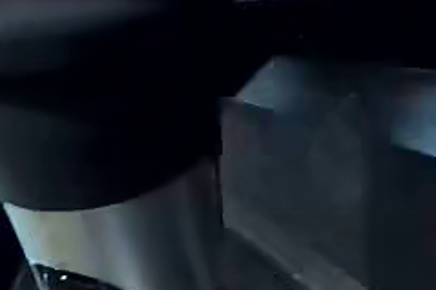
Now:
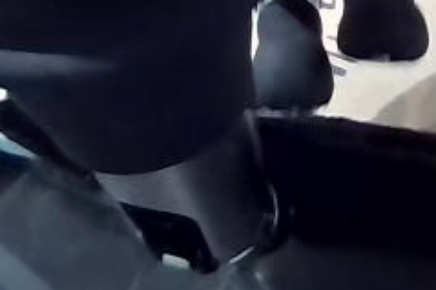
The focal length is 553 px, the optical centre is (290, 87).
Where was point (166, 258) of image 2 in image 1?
on the gripper
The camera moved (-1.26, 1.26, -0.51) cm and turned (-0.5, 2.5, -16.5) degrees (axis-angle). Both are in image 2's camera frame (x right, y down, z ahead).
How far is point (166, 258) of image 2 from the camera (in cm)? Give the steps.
Match in image 1: it moves with the camera, so can't triangulate
Depth by eye ≈ 10.3 cm
